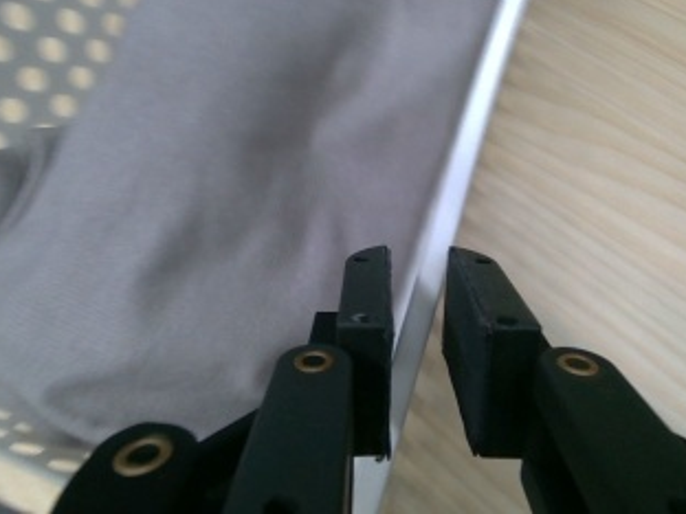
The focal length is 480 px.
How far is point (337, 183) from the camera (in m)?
0.201
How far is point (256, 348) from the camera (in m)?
0.182
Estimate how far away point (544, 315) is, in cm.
18.1
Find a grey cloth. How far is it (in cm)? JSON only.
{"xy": [245, 165], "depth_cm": 20.0}
